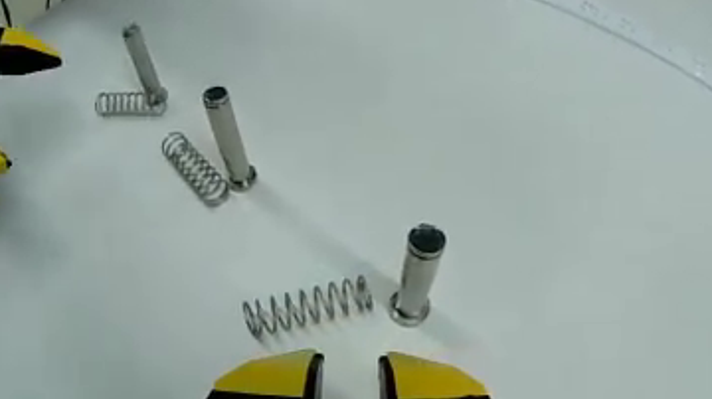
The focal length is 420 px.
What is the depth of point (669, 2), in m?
0.382
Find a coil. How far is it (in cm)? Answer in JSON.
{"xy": [113, 105], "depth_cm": 26.3}
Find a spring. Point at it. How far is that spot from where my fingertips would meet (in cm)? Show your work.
Where the fingertips would meet: pixel (354, 367), depth ≈ 12.5 cm
Spring: pixel (347, 299), depth ≈ 17.3 cm
Forward = object depth − fingertip depth = 17.3 − 12.5 = 4.8 cm
Right of the fingertips ≈ -0.2 cm
Down from the fingertips ≈ -0.9 cm
Total distance = √(forward² + right² + down²) = √(4.8² + (-0.2)² + (-0.9)²) = 4.9 cm
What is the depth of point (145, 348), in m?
0.158
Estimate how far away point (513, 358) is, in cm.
15.1
